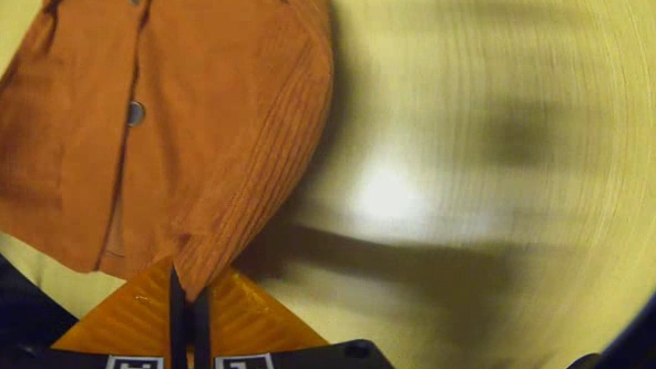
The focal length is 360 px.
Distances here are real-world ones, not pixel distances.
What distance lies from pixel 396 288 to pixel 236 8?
233 millimetres

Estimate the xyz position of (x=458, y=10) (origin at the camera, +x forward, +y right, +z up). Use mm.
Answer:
(189, 91, 109)

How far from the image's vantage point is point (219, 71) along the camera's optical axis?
0.22 metres

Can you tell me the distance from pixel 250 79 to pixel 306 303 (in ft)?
0.54

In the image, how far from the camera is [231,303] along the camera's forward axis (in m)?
0.11

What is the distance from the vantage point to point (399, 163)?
202 millimetres

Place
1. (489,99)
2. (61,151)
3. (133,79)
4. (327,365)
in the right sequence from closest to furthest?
(327,365)
(489,99)
(133,79)
(61,151)

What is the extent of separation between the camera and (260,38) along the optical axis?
0.21 metres

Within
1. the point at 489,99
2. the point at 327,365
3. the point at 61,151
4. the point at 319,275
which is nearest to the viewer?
the point at 327,365

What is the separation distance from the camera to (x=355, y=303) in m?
0.21

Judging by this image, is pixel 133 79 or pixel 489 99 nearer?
pixel 489 99

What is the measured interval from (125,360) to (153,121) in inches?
8.36

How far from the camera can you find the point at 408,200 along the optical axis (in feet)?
0.66

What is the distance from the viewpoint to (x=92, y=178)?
25.5 cm

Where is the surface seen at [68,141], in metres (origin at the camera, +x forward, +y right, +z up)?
(0.271, -0.242, 0.038)

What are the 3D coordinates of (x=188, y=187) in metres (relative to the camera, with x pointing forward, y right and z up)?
(0.224, -0.090, -0.004)

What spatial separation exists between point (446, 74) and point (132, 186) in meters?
0.23

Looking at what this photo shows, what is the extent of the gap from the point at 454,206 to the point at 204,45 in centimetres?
20.6

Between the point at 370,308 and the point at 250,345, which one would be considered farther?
the point at 370,308

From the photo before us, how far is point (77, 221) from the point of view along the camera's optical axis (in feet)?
0.85

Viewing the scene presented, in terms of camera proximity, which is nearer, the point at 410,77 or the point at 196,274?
the point at 196,274

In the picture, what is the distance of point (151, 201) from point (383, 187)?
0.520 ft

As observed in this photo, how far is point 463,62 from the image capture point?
19.0 cm
